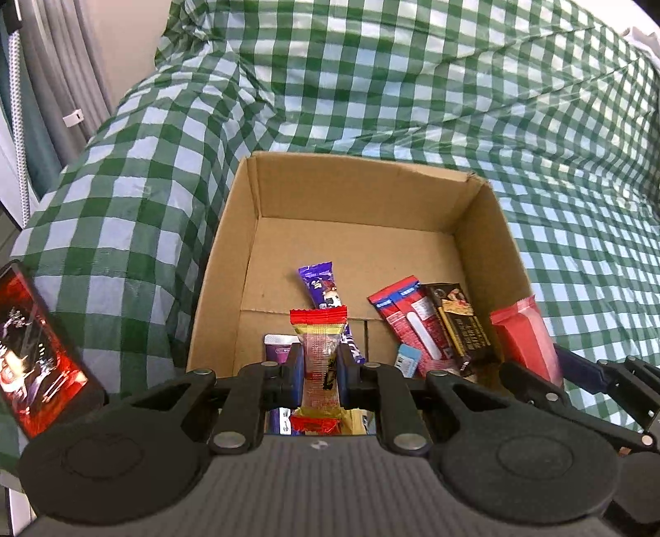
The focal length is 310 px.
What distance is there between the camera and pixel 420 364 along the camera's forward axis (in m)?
0.28

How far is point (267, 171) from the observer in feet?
1.03

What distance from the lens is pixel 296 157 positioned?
0.980 ft

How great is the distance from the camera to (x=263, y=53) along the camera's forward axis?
425 mm

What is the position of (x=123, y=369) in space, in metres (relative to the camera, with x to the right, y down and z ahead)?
(-0.143, 0.068, 0.180)

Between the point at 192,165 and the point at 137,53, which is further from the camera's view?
the point at 137,53

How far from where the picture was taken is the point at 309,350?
0.473ft

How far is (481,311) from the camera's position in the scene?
30.6 centimetres

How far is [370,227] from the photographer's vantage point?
0.38 meters

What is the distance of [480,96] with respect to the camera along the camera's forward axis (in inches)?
17.70

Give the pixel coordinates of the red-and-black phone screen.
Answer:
(37, 351)

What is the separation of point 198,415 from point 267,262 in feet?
0.91

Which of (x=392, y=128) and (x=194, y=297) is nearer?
(x=194, y=297)

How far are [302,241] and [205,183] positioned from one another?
0.435ft

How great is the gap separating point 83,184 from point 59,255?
84 millimetres

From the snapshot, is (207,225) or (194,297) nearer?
(194,297)

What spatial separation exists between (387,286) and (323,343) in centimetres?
20.7

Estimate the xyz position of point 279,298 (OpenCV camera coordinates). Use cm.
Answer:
(-4.4, 2.4, 32.1)
